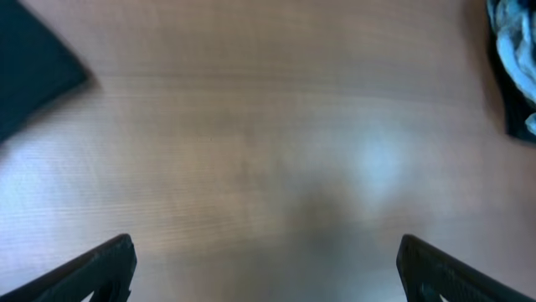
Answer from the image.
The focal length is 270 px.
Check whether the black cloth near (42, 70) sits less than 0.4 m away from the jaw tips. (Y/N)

Y

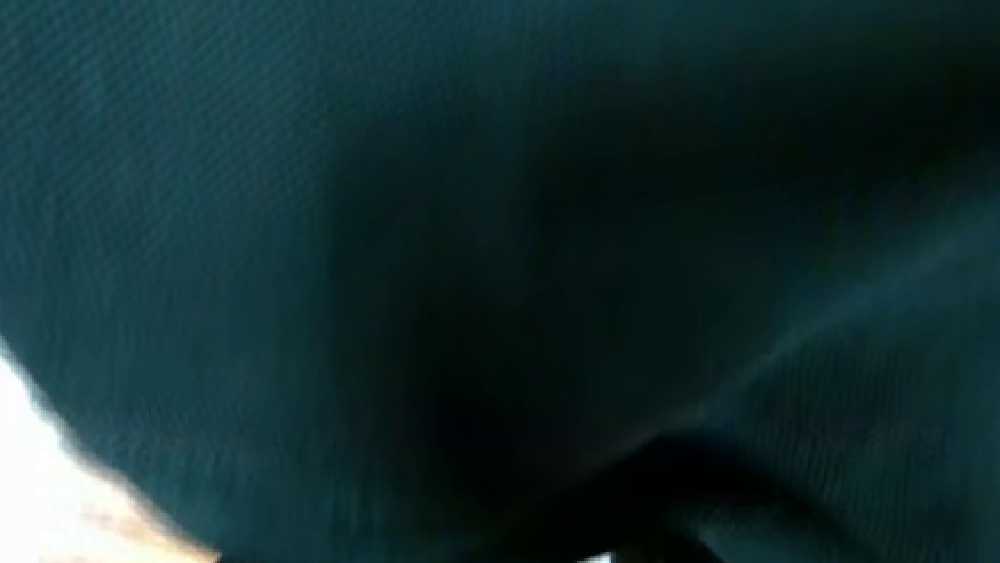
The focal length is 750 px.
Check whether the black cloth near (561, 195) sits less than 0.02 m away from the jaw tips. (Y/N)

N

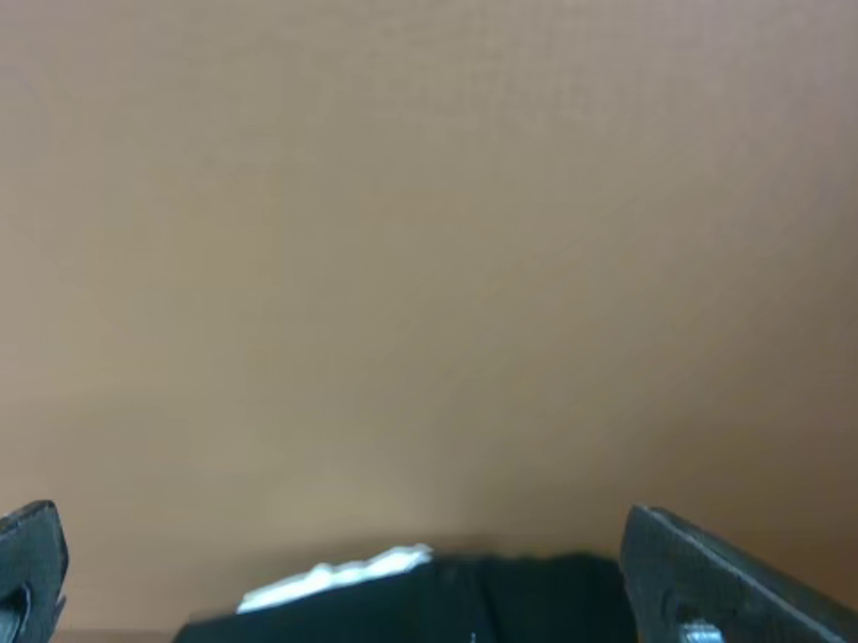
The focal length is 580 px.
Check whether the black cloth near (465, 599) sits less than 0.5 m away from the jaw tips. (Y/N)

Y

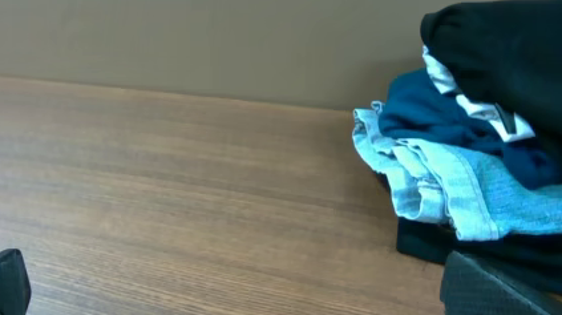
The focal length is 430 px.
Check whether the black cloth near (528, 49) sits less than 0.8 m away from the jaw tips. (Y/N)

Y

